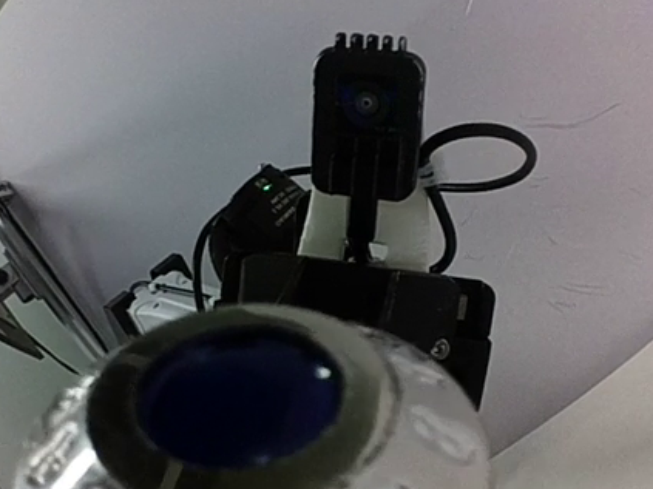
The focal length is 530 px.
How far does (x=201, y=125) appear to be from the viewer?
2.130 ft

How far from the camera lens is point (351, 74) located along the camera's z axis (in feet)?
0.54

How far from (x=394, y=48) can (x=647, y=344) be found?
60.6 centimetres

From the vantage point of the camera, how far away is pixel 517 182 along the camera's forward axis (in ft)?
1.94

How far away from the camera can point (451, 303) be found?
172 mm

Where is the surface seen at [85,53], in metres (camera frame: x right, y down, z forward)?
(-0.335, -0.267, 0.659)

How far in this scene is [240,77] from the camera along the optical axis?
24.65 inches

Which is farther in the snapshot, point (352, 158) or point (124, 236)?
point (124, 236)

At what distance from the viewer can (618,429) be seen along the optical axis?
492 millimetres

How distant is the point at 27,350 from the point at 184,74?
48.7cm

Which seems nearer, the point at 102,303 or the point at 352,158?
the point at 352,158

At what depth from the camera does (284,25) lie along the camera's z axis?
0.60 metres

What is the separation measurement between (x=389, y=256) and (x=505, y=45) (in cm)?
46.5

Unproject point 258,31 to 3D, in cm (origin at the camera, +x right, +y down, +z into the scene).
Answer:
(-8.2, -25.9, 61.0)

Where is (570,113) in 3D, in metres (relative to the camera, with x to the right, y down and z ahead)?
(0.282, -0.150, 0.559)

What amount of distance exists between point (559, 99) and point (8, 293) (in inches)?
32.20

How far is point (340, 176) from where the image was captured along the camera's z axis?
18.1cm

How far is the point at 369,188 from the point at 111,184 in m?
0.60

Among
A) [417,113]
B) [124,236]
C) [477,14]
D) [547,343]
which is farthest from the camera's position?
[124,236]

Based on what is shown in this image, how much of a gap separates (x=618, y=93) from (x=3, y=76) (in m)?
0.86

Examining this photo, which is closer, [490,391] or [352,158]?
[352,158]

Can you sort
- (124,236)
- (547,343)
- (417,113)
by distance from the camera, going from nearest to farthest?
(417,113)
(547,343)
(124,236)

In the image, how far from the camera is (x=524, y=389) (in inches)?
25.01
